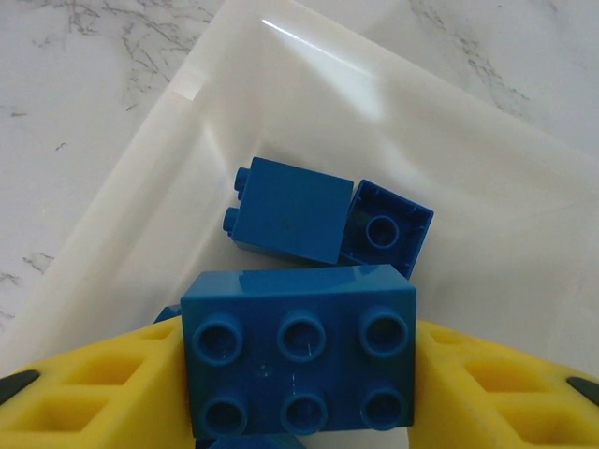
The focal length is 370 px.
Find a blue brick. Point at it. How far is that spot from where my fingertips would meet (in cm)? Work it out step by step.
Where the fingertips would meet: at (301, 337), depth ≈ 9.5 cm
Blue brick: at (302, 351), depth ≈ 7.7 cm
Ahead = object depth - fingertip depth = 7.7 - 9.5 = -1.8 cm
Right of the fingertips ≈ 0.0 cm
Down from the fingertips ≈ -0.2 cm
Straight-line distance = √(ahead² + right² + down²) = √((-1.8)² + 0.0² + (-0.2)²) = 1.8 cm
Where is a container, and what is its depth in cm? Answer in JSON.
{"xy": [279, 84], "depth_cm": 11.0}
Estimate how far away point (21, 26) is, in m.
0.172
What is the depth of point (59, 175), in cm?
16.1
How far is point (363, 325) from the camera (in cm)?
7.5
